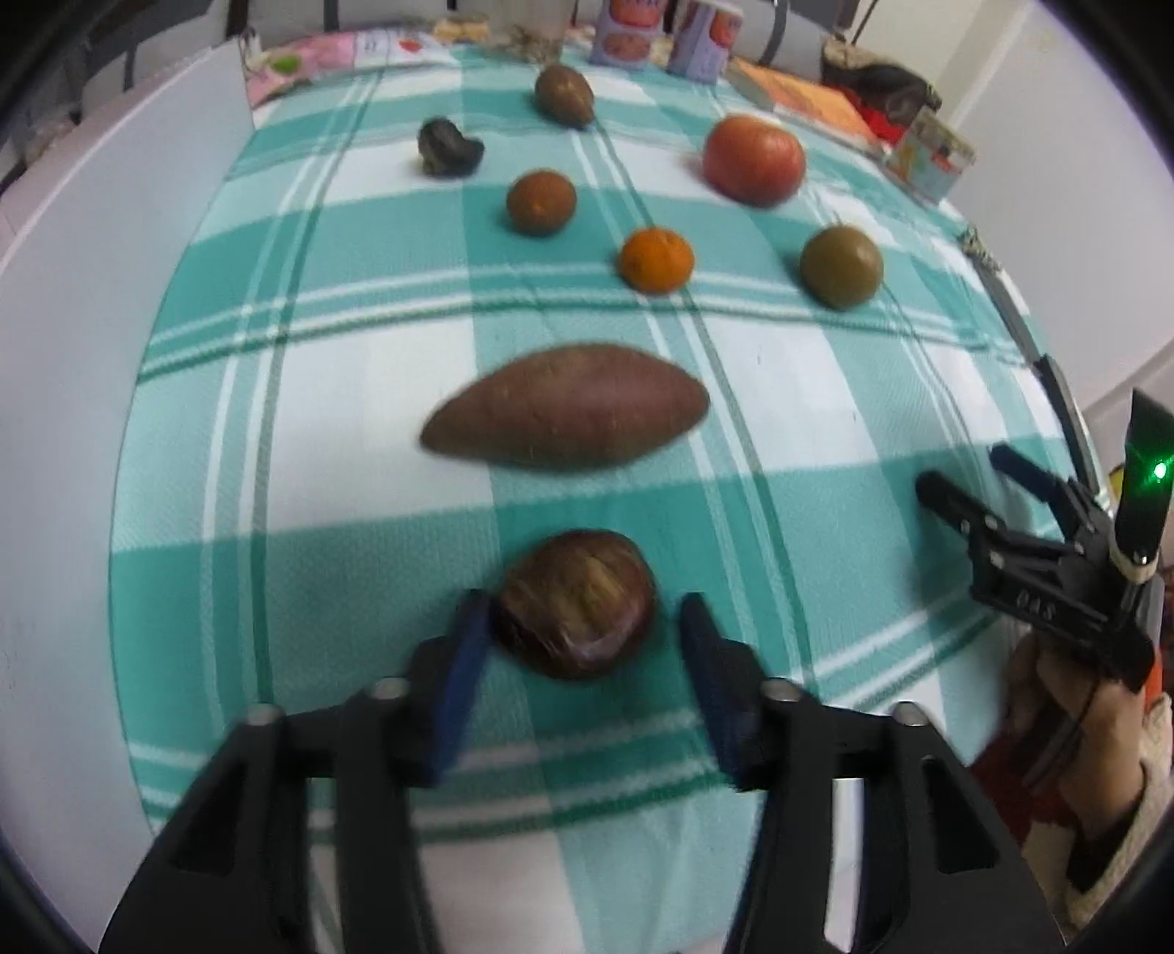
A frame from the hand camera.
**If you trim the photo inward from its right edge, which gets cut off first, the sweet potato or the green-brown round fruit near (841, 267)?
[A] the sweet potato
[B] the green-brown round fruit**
B

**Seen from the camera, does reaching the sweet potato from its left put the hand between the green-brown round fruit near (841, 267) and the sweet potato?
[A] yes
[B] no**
B

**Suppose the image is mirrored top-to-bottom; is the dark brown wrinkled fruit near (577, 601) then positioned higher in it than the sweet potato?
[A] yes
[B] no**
A

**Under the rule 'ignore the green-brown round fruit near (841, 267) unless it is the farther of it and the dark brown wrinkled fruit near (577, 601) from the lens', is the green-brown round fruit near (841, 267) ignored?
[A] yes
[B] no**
B

